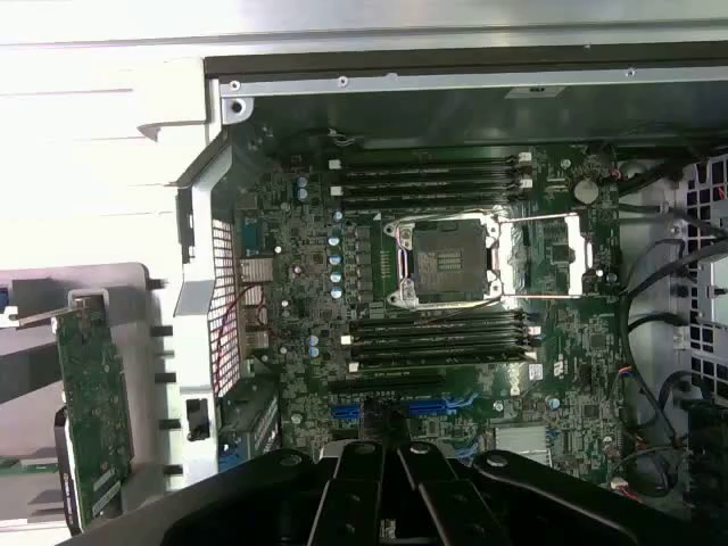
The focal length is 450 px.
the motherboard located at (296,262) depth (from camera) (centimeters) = 35.6
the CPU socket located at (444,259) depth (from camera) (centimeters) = 35.8
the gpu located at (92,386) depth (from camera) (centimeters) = 31.2
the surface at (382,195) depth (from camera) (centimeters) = 35.5
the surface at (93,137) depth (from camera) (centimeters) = 36.7
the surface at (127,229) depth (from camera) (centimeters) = 37.0
